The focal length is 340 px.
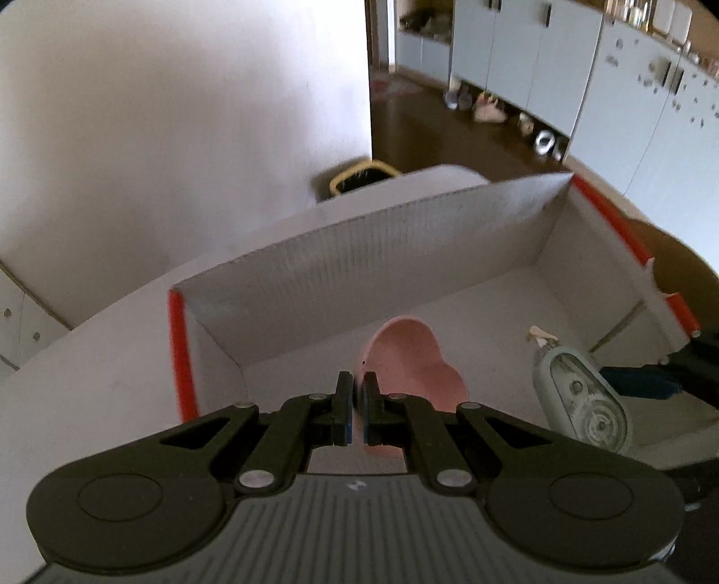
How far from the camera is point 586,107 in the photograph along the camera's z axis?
1.21 meters

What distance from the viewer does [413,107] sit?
1.94 m

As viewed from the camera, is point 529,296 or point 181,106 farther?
point 181,106

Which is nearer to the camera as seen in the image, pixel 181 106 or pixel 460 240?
pixel 460 240

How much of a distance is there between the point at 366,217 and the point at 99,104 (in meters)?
0.82

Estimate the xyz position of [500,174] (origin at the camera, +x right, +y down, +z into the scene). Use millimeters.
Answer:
(729, -632, 1523)

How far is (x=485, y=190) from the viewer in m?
0.19

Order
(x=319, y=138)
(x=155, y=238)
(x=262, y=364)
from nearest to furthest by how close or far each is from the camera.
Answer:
1. (x=262, y=364)
2. (x=155, y=238)
3. (x=319, y=138)

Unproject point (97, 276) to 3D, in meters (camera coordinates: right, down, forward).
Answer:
(-0.826, -0.071, 0.840)

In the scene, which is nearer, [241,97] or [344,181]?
[241,97]

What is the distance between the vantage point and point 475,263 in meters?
0.25

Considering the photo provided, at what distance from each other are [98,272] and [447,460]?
1.14 meters

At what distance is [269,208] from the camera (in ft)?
3.59

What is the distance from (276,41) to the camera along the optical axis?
67.0 centimetres

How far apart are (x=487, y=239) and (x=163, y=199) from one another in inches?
36.24

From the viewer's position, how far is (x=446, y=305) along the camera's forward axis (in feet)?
0.87

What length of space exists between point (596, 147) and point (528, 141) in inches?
18.44

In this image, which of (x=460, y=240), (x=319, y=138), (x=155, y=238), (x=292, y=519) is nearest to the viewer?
(x=292, y=519)

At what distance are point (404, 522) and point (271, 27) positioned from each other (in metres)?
0.96

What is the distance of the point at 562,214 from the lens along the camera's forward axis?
22.4cm

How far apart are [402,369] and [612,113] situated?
5.920 feet

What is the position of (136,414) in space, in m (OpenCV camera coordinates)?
(-0.184, 0.097, 0.226)

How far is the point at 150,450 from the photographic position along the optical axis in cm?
6.2
